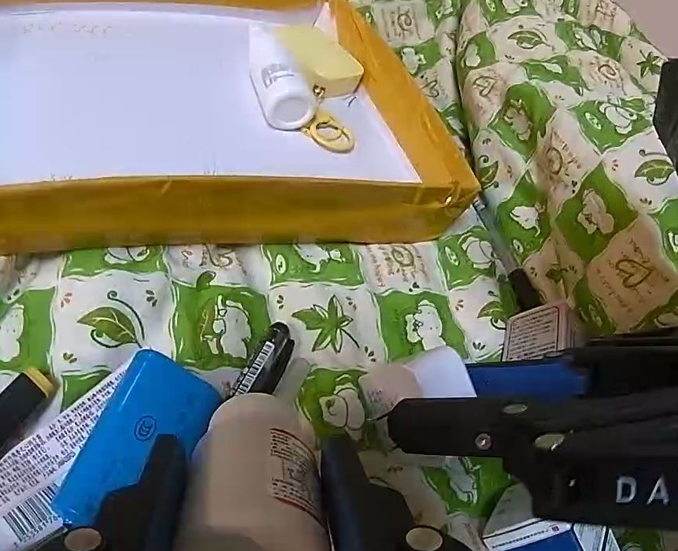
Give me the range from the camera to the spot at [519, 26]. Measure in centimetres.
Estimated at 29.4 centimeters.
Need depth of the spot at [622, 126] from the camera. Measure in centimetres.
Looks like 22.4 centimeters.
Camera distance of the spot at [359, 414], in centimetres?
18.3 centimeters, roughly.
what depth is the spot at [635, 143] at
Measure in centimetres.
I'd estimate 21.6 centimeters.
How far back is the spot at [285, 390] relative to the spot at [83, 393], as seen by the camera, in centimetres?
My estimate is 3.0 centimeters.
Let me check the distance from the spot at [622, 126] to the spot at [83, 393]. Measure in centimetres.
Estimated: 28.6 centimeters.
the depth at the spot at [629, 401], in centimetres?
Somewhere near 10.5 centimeters.
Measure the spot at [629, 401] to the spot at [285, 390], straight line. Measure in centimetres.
My estimate is 12.3 centimeters.
